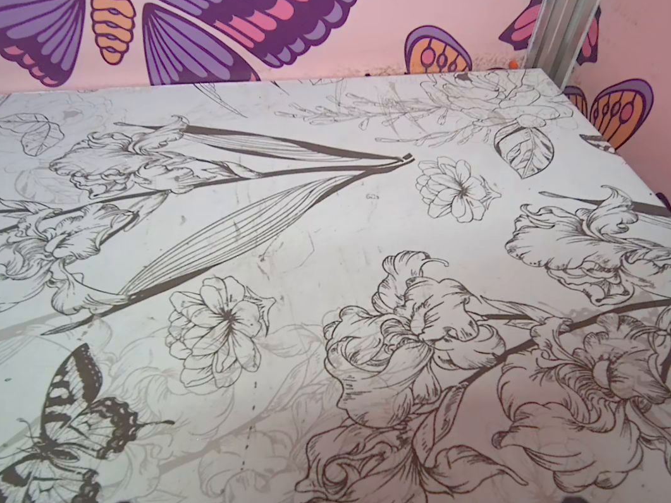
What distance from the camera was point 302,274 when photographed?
9.64 inches

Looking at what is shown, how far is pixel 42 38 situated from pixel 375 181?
30.9cm

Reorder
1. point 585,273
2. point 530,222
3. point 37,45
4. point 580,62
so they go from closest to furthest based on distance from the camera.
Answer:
point 585,273 < point 530,222 < point 37,45 < point 580,62

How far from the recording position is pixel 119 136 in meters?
0.334

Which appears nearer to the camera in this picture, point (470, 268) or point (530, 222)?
point (470, 268)

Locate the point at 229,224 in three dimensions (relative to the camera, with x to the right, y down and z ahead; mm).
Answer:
(-67, -15, 273)

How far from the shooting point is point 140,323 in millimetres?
221

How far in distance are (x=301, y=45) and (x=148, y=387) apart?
32.6cm

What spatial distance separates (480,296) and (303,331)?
3.96 inches

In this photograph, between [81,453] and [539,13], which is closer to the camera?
[81,453]

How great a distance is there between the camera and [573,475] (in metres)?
0.170

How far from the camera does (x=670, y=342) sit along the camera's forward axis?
21.6 cm

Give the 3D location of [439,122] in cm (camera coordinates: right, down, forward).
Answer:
(8.5, -9.7, 35.5)

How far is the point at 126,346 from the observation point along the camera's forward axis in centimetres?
21.2

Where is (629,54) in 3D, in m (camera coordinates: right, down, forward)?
(0.250, -0.155, 0.366)

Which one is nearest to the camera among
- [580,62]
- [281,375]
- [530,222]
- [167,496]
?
[167,496]

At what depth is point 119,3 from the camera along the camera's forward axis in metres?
0.375

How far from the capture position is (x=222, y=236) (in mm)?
266

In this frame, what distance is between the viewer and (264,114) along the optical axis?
1.168 feet

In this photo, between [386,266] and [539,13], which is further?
[539,13]

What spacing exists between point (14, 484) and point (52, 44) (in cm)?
34.8

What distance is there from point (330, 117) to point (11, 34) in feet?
0.894

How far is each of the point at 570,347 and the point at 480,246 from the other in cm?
7.6
